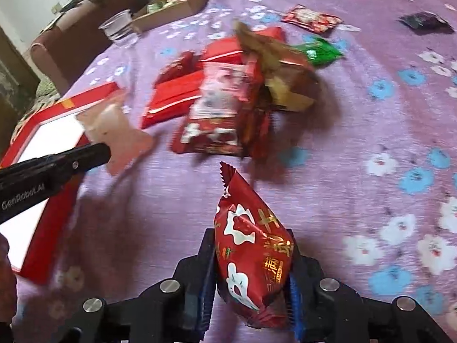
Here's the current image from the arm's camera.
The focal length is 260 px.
Q1. Distance, the table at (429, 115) to the red flowered snack packet at (254, 251)?
[A] 34.3 cm
[B] 7.8 cm
[C] 3.7 cm
[D] 16.3 cm
A1. D

Q2. Could you tell me the width of the red flowered snack packet?
[A] 5.1 cm
[B] 3.1 cm
A2. B

Q3. How far into the scene is the red flowered snack packet, counting from the camera?
[A] 4.5 cm
[B] 8.9 cm
A3. B

Q4. How far from the camera would you say the table is?
[A] 15.4 cm
[B] 7.2 cm
A4. A

